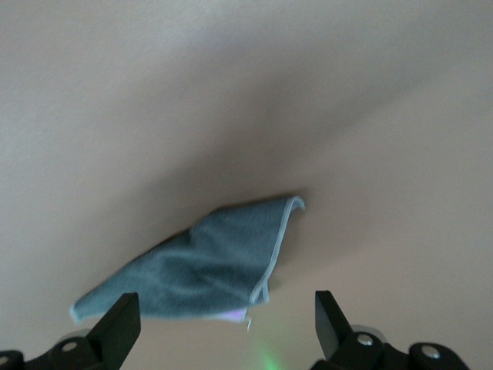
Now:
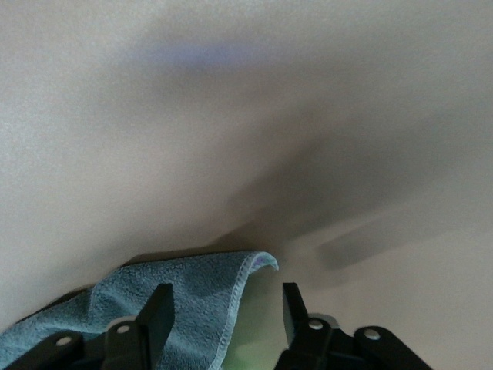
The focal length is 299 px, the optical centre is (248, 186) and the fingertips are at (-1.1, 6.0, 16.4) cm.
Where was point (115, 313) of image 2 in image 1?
[210, 242]
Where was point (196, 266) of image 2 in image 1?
[258, 208]
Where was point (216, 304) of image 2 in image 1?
[270, 230]
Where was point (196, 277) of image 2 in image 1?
[259, 215]
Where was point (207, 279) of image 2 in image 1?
[265, 216]
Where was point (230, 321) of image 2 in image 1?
[279, 240]
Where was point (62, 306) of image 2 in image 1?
[172, 242]
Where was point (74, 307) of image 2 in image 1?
[180, 242]
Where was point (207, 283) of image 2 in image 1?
[266, 218]
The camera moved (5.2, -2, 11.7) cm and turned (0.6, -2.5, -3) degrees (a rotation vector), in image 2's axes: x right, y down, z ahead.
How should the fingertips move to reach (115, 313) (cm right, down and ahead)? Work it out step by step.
Match in image 1: (210, 242)
Lens distortion: small
Without the rotation = (210, 242) rotated by (-0.6, 2.5, 3) degrees = (220, 243)
Disparity in x = 220 - 115 = 105 px
Pixels from centre = 220 - 248 = -28 px
Depth = (focal length * move right - pixels from centre * move ahead) / disparity = (299 * 5.2 - (-28) * 11.7) / 105 = (1554.8 - (-327.6)) / 105 = 1882.4 / 105 = 17.9 cm
Right of the camera ~ -8.1 cm
Down from the camera ~ 7.7 cm
Offset = (right, down, depth) - fingertips = (-8.1, 7.7, 17.9) - (-1.1, 6.0, 16.4) = (-7.0, 1.7, 1.5) cm
Would the fingertips close on that exact spot? no
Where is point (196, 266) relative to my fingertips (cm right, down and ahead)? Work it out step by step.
Match in image 1: (258, 208)
Lens distortion: small
Without the rotation = (258, 208) rotated by (-0.6, 2.5, 3) degrees = (270, 212)
Disparity in x = 270 - 196 = 74 px
Pixels from centre = 270 - 248 = 22 px
Depth = (focal length * move right - pixels from centre * move ahead) / disparity = (299 * 5.2 - 22 * 11.7) / 74 = (1554.8 - 257.4) / 74 = 1297.4 / 74 = 17.5 cm
Right of the camera = (x - centre x) * depth / focal length = (196 - 248) * 17.5 / 299 = -3.0 cm
Down from the camera = (y - centre y) * depth / focal length = (266 - 186) * 17.5 / 299 = 4.7 cm
Offset = (right, down, depth) - fingertips = (-3.0, 4.7, 17.5) - (-1.1, 6.0, 16.4) = (-1.9, -1.3, 1.1) cm
Would the fingertips close on that exact spot? maybe
